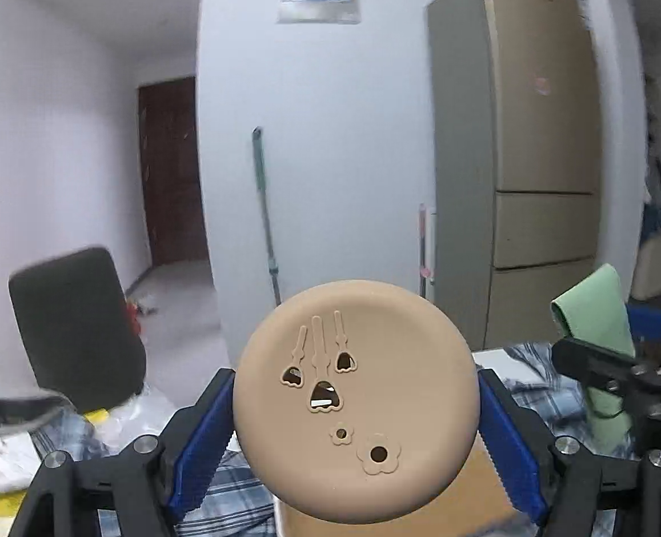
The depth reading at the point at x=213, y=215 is 1.31 metres.
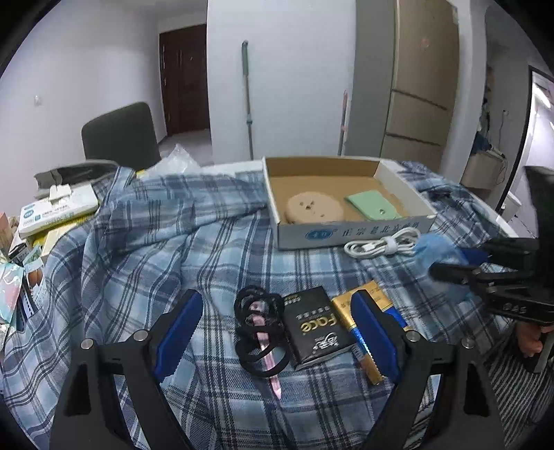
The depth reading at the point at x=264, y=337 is 0.14 metres.
